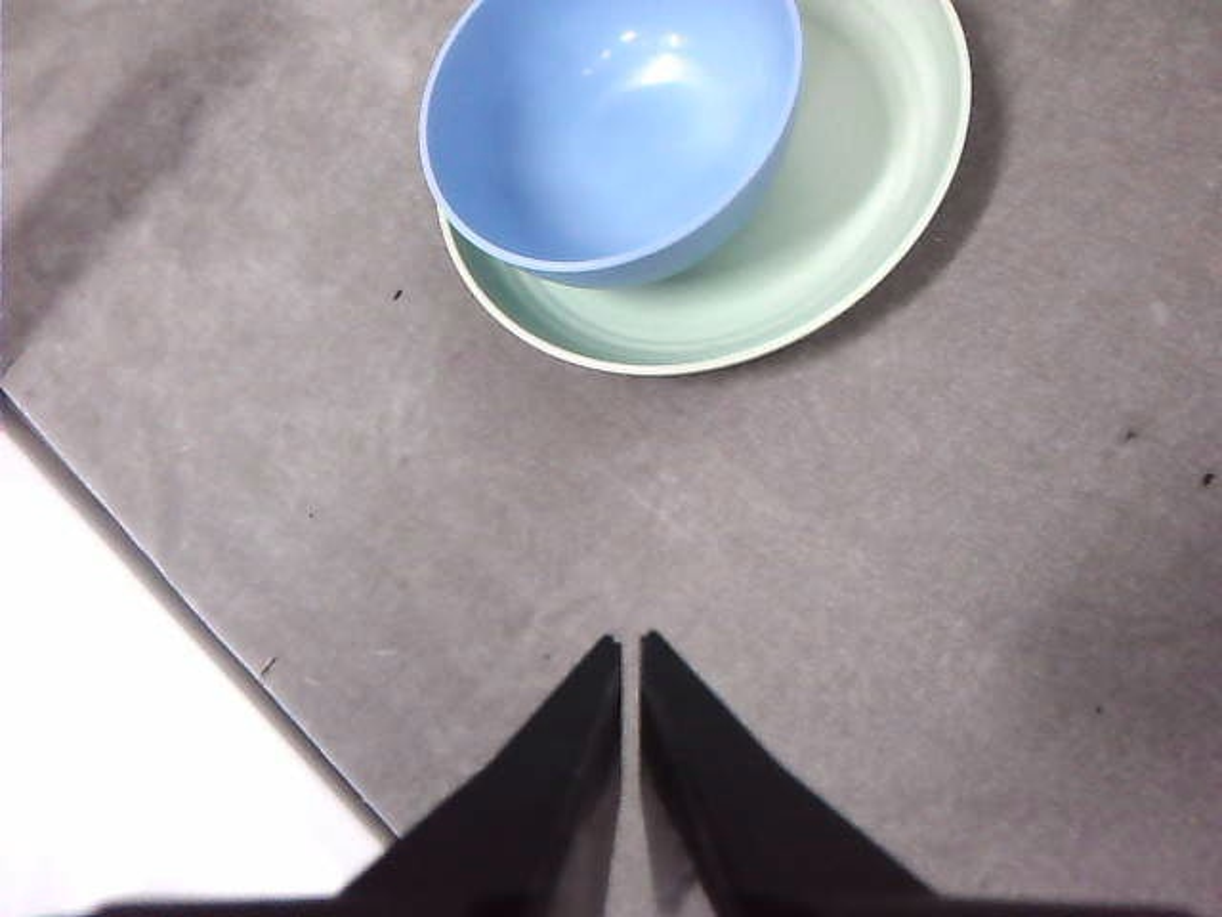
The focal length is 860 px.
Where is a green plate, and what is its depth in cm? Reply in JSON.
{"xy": [881, 128], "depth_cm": 32.2}
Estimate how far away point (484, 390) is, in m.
0.344
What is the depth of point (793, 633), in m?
0.284
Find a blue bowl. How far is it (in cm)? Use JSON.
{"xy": [604, 134], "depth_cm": 35.1}
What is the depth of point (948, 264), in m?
0.304
